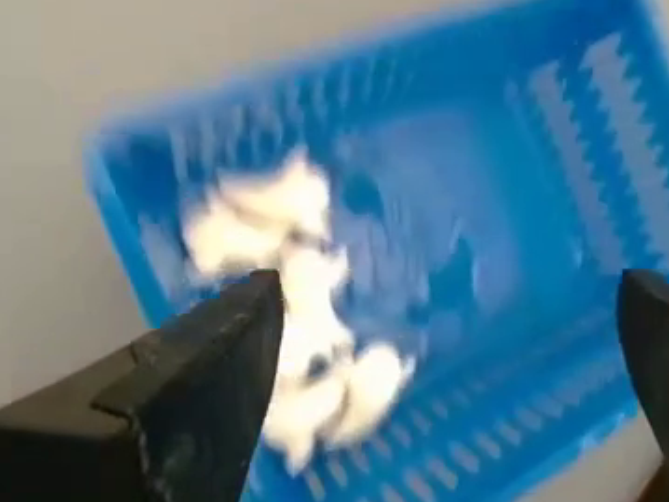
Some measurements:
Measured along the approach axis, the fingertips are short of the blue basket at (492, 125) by 11.6 cm.
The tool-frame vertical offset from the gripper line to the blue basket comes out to 0.4 cm up.
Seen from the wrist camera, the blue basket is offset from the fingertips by 2.4 cm right.
